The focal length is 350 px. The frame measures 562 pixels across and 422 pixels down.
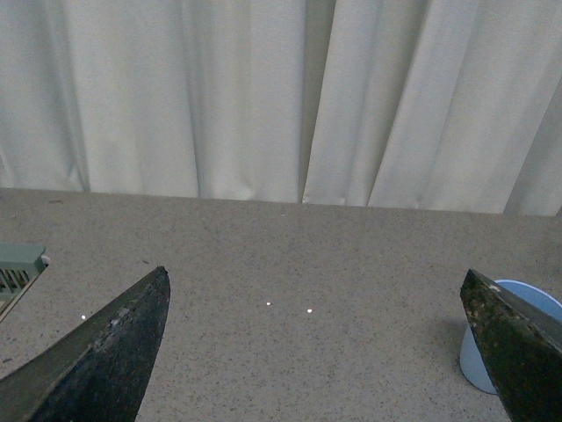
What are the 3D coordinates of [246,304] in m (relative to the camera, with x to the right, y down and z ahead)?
(-0.044, 0.113, 0.450)

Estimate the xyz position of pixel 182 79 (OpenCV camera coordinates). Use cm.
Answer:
(-15.4, -21.5, 54.7)

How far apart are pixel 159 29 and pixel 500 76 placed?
20.56 inches

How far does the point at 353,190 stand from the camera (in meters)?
0.662

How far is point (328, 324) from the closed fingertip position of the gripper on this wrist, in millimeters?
354

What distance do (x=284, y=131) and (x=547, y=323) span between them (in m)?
0.540

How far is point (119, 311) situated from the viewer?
0.254ft

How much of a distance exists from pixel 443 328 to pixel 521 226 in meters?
0.344

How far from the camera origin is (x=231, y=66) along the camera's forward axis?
540 millimetres

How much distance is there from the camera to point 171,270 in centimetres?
49.5

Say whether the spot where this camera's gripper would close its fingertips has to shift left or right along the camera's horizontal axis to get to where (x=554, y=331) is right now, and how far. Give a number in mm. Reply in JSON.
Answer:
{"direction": "right", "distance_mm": 47}

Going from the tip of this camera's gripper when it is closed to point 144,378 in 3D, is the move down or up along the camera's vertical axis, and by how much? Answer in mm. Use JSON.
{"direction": "down", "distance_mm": 21}

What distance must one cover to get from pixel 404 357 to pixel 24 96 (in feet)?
2.241

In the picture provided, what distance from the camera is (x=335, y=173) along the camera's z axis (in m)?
0.630

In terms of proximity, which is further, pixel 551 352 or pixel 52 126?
pixel 52 126

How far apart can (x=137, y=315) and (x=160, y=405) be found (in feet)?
1.039

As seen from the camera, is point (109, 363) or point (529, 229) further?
point (529, 229)

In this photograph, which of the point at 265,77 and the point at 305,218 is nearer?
the point at 265,77

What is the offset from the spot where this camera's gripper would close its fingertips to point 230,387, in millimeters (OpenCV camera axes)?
(-61, 157, 256)

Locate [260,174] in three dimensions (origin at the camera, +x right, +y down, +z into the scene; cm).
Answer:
(-3.6, -7.6, 63.6)

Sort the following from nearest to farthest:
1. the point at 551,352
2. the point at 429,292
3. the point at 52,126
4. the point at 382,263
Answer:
the point at 551,352 → the point at 429,292 → the point at 382,263 → the point at 52,126

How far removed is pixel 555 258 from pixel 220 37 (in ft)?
2.103

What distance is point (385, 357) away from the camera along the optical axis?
39.9cm

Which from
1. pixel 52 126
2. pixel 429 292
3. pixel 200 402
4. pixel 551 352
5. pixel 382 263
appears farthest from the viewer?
pixel 52 126

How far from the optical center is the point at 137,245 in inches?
21.08

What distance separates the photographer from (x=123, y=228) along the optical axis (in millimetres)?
570

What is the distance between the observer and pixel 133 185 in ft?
2.152
